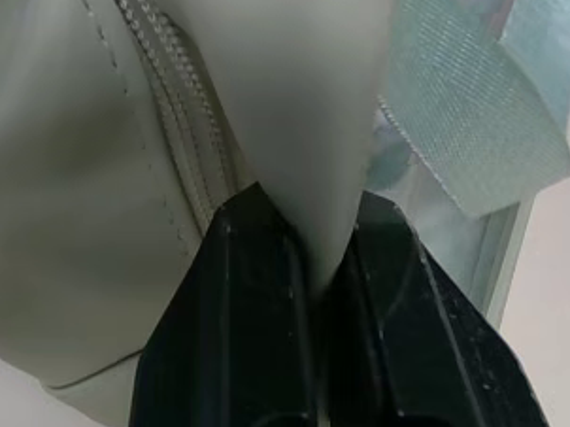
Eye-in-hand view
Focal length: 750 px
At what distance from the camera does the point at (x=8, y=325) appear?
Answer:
12.1 centimeters.
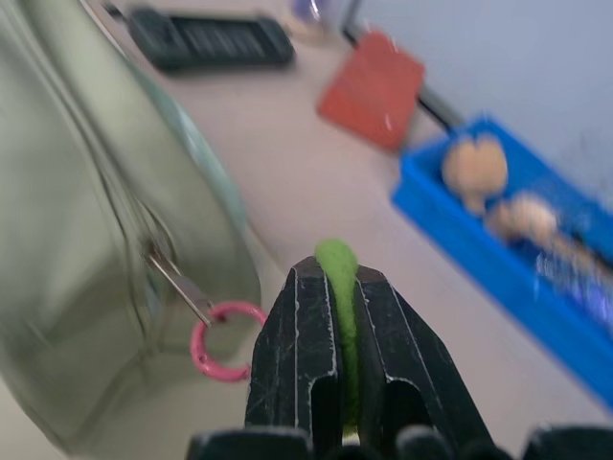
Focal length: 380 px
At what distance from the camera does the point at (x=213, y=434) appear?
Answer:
4.4 centimeters.
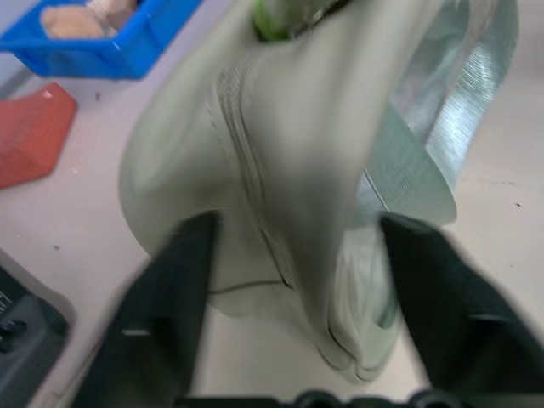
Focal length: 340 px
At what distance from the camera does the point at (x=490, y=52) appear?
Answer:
18.7 centimeters.
